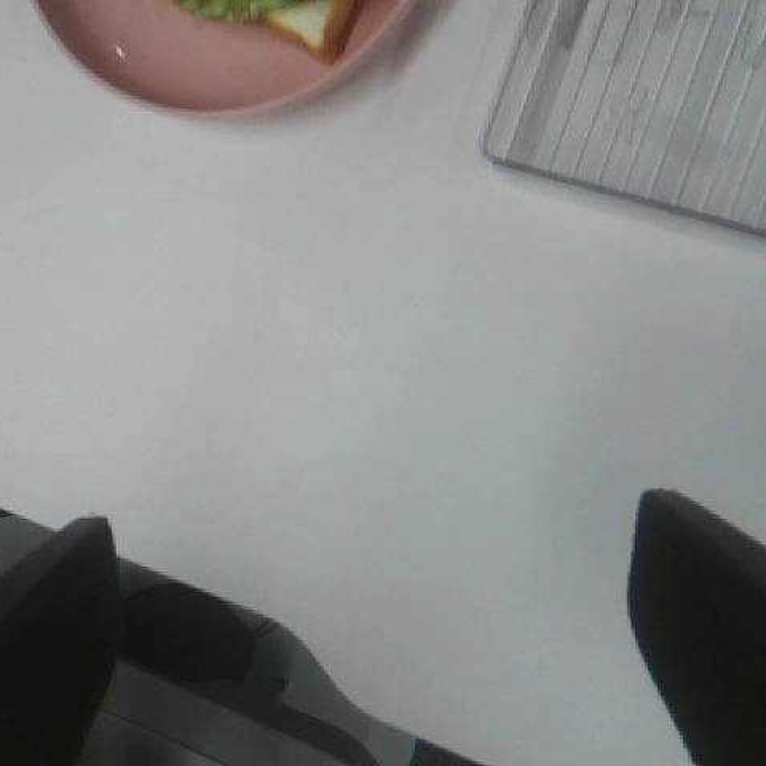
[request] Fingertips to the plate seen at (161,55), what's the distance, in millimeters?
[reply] I'd put it at 336 millimeters.
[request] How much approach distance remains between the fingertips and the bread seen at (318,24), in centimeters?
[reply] Around 28.1 centimeters to go.
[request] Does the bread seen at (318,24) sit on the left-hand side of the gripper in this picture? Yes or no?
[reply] Yes.
